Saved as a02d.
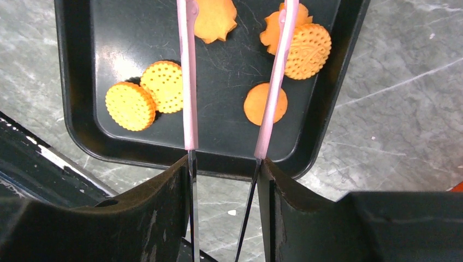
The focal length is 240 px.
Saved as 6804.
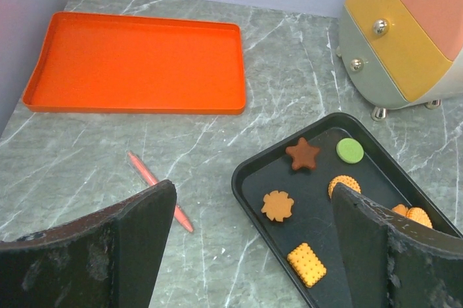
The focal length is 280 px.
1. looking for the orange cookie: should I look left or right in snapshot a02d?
right
